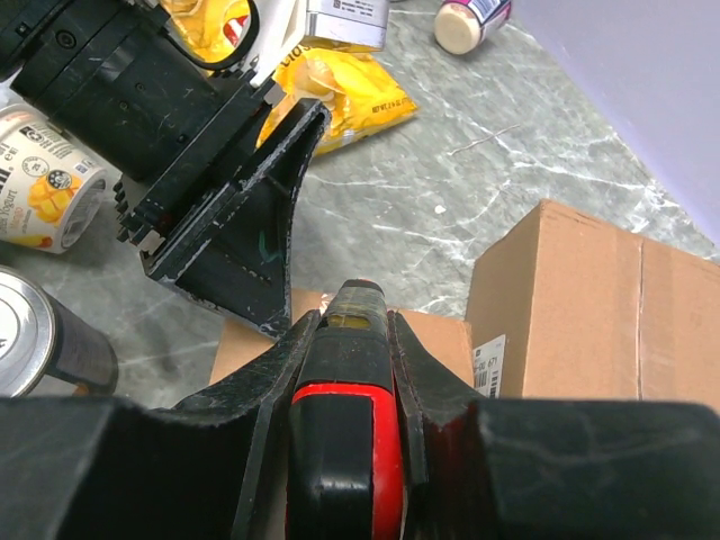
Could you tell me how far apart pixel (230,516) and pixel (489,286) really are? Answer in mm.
It's about 307 mm.
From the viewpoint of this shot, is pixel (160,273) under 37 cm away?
Yes
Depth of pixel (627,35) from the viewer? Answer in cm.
Depth: 47.6 cm.
